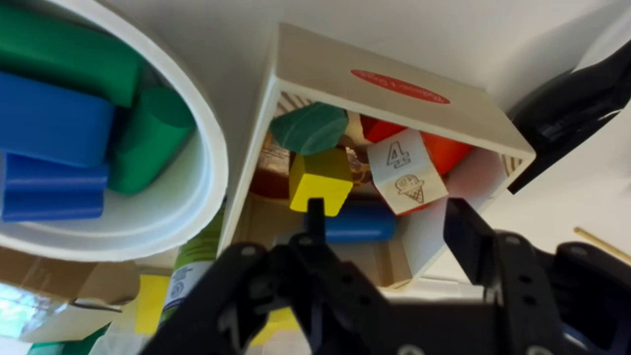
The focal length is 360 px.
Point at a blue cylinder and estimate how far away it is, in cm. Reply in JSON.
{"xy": [363, 222], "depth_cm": 23.4}
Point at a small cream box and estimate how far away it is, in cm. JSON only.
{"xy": [315, 64], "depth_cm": 15.4}
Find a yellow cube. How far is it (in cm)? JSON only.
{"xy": [320, 189], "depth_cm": 19.4}
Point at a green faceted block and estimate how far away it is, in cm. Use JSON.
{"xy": [310, 129], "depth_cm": 17.0}
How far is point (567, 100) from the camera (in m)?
0.199
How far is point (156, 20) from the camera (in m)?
0.175
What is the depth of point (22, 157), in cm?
15.2
